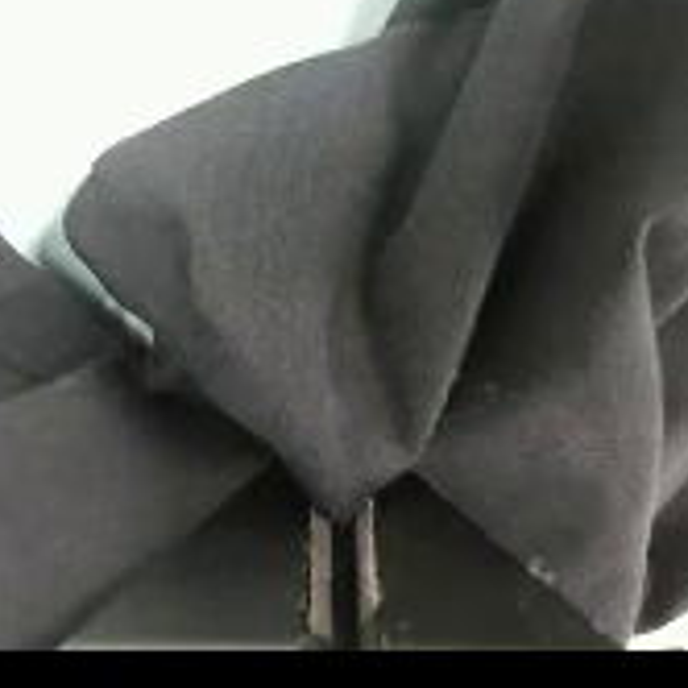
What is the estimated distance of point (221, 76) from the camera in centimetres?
17.9

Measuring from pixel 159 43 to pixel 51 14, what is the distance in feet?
0.064

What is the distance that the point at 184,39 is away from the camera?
171 millimetres

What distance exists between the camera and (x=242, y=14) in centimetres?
17.7

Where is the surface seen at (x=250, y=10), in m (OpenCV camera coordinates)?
(-0.017, -0.060, 0.177)

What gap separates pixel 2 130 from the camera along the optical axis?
15.8cm

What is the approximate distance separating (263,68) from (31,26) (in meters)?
0.045

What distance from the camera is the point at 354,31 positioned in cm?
19.4

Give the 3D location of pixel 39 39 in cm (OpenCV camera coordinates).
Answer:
(-4.8, -4.8, 15.6)

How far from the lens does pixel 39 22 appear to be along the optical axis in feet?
0.508

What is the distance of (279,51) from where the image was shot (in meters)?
0.184

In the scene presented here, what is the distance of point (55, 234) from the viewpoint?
17.1 cm

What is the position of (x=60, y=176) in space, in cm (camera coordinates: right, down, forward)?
(-4.8, -2.8, 16.8)

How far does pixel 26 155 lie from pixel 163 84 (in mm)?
27

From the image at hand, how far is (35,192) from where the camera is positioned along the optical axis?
166 millimetres
